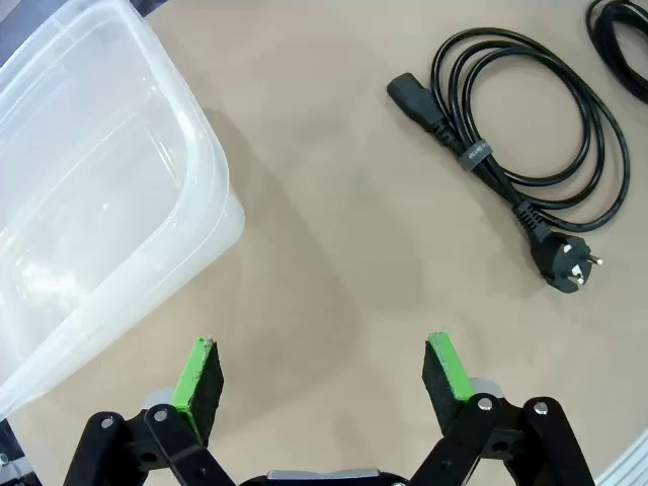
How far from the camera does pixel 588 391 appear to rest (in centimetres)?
21.3

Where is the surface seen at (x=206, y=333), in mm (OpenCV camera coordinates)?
(-84, 60, 250)

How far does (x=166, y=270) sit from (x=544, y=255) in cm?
21.8

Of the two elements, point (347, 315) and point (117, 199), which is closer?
point (347, 315)

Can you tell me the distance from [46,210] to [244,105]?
208 millimetres

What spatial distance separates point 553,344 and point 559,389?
0.036 m

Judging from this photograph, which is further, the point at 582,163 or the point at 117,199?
the point at 117,199

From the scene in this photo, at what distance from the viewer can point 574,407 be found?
8.39 inches

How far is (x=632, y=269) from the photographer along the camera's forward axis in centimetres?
21.8

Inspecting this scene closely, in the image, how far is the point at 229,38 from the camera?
0.276 metres

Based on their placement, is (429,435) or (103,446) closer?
(103,446)

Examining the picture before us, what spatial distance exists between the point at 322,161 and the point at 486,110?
5.17 inches

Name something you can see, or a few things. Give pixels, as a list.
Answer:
- power cord [475, 154]
- clear bin [193, 152]

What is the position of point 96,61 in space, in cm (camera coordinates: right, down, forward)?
(-17.1, -14.3, 21.5)

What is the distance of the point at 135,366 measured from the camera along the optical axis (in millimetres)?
254

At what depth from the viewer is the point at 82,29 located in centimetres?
17.8

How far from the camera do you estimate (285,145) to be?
25.9cm

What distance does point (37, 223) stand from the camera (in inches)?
10.56
